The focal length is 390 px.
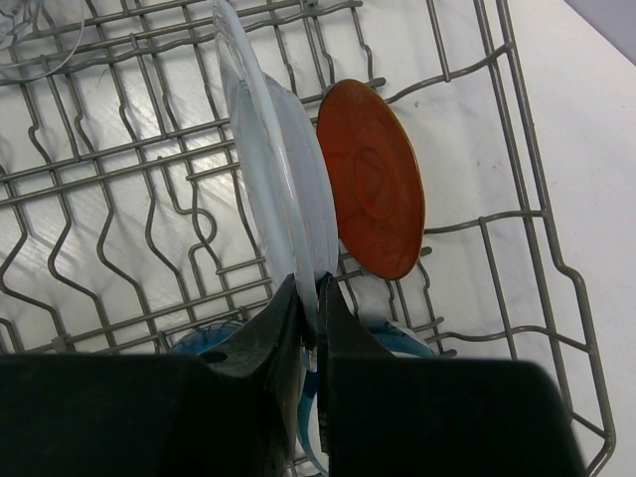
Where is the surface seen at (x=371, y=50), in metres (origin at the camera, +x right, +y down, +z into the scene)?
(0.034, -0.139, 0.291)

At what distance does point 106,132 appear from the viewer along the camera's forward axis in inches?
10.50

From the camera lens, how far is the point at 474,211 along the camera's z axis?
0.313 metres

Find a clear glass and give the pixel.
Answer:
(30,40)

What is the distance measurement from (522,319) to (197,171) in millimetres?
284

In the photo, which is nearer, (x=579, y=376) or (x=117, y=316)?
(x=117, y=316)

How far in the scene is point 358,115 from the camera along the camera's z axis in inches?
8.73

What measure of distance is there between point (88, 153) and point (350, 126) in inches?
7.08

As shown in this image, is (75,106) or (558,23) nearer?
(75,106)

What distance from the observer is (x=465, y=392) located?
3.2 centimetres

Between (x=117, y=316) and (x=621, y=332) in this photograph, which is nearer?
(x=117, y=316)

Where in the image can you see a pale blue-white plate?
(273, 169)

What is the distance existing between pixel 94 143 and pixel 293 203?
21.6 centimetres

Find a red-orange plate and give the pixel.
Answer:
(370,194)

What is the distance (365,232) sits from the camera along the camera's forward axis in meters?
0.258

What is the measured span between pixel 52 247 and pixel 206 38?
0.180m

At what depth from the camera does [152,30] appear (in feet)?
0.870

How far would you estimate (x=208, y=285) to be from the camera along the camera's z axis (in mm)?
283

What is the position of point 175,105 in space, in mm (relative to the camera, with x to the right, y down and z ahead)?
(-105, -92, 273)

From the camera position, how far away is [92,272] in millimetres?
271
